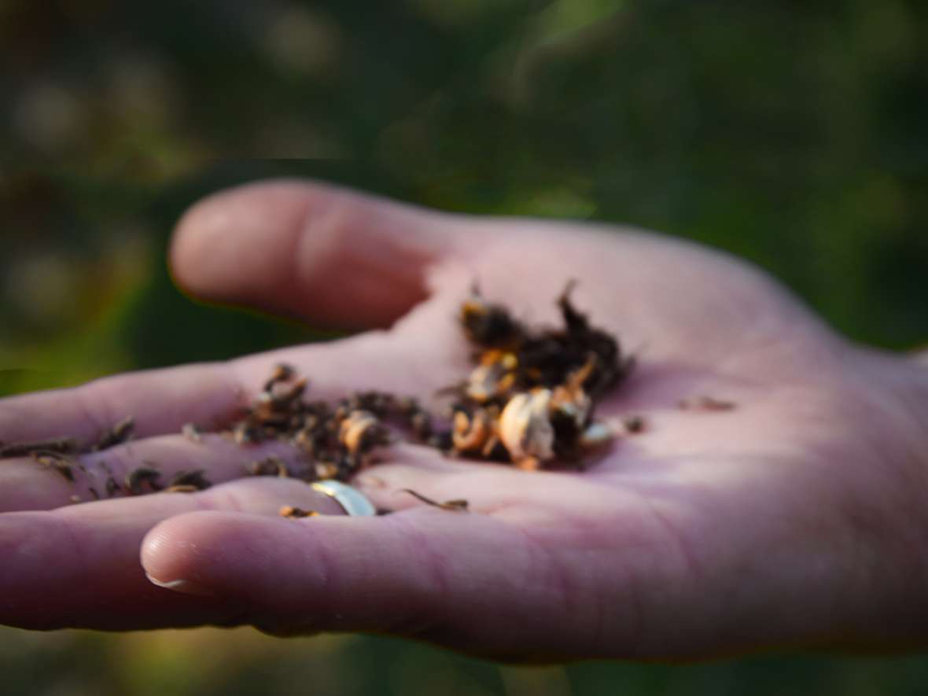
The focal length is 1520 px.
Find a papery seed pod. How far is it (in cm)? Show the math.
Position in the image: (528, 428)
Edge pixels: (527, 467), (528, 392)
Size in the image = sqrt((528 - 527)**2 + (467 - 392)**2) = 75 px
Actual size ~ 1.3 cm
Depth = focal length * actual size / size in the image = 1520 * 1.3 / 75 = 26.3 cm
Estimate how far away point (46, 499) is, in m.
0.221
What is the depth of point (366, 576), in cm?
20.5
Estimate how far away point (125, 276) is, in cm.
36.3
